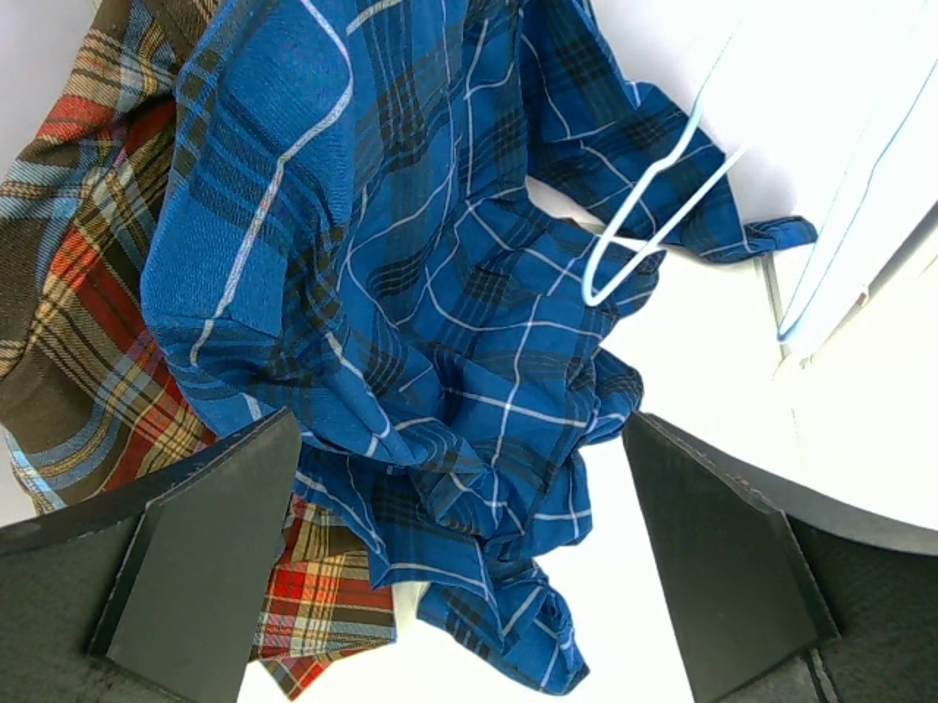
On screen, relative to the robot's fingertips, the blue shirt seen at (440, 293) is higher.
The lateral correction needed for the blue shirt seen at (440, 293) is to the left.
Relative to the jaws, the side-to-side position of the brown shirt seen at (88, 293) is 15 centimeters to the left.
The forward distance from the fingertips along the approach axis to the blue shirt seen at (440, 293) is 30 centimeters.
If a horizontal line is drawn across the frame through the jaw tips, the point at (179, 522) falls below it.
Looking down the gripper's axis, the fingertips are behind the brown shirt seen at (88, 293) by 8 centimeters.
